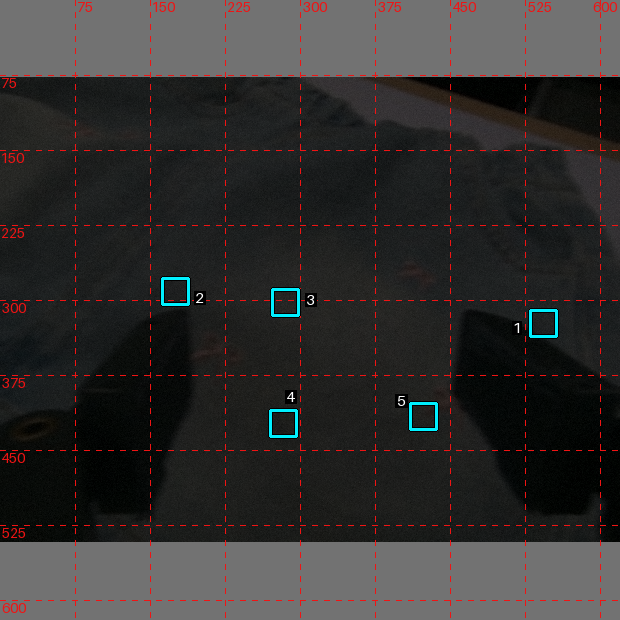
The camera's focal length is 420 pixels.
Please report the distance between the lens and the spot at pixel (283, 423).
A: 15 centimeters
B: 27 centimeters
A
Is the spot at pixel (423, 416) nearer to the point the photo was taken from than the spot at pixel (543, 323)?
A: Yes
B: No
A
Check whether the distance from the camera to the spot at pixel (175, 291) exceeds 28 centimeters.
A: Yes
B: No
B
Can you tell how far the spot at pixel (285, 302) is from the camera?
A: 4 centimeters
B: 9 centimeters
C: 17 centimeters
C
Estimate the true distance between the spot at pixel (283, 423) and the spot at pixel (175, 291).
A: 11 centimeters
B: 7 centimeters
B
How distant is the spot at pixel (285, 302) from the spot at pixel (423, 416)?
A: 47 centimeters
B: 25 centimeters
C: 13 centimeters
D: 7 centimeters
D
